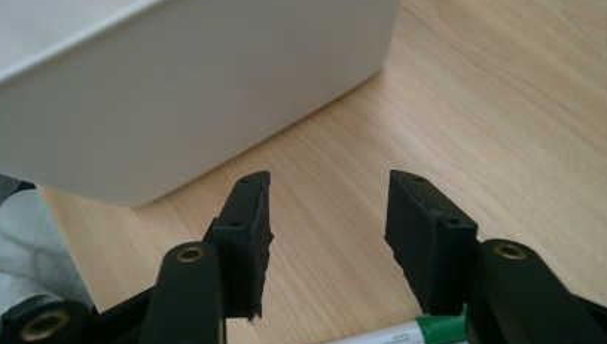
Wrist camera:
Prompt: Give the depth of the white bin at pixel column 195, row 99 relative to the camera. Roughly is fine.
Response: From where the picture was taken, the white bin at pixel column 195, row 99 is about 16 centimetres away.

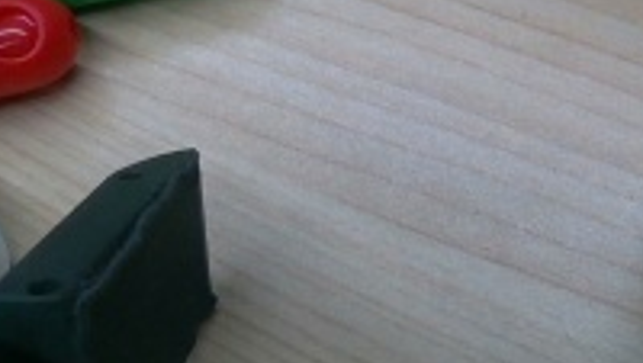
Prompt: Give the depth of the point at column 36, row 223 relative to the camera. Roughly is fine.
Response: From where the picture was taken, the point at column 36, row 223 is about 12 centimetres away.

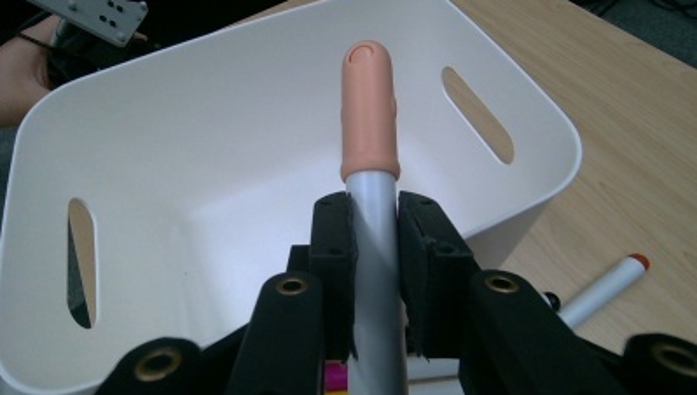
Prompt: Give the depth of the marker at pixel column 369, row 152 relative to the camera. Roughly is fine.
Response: From where the picture was taken, the marker at pixel column 369, row 152 is about 11 centimetres away.

